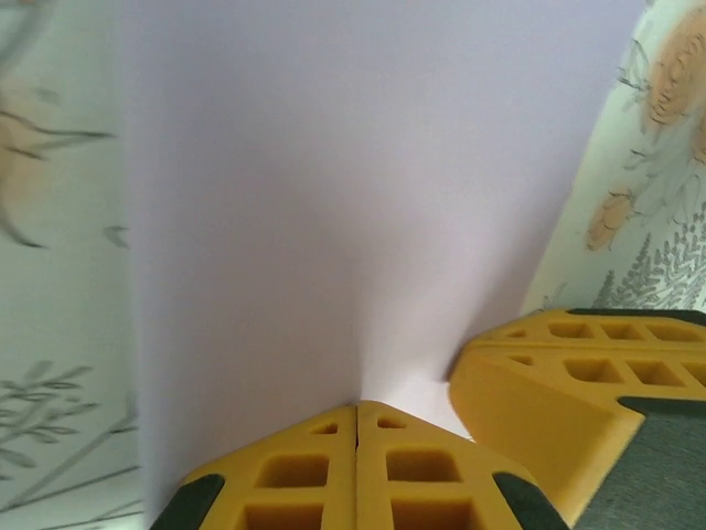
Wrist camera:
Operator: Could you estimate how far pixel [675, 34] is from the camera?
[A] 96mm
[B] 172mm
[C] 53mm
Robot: A
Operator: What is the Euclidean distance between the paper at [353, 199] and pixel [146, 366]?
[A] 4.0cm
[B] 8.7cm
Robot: A
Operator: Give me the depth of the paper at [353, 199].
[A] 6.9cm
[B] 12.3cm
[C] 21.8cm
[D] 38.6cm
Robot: A
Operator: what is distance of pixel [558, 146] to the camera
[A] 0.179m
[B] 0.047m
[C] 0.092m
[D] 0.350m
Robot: C
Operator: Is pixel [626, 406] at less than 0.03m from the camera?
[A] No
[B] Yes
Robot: A
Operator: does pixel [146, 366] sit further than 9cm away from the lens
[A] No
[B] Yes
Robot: A
